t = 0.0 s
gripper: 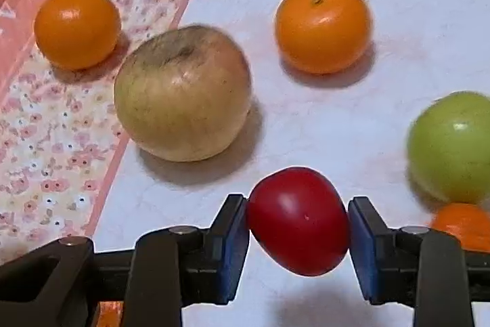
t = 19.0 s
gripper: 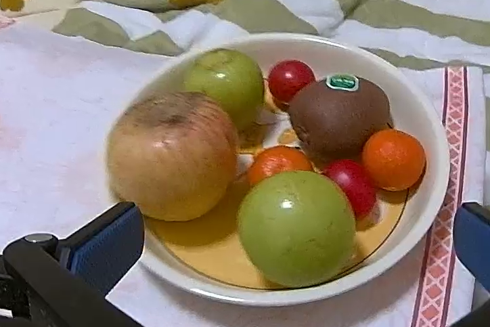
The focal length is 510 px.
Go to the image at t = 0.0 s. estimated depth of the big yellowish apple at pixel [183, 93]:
9 inches
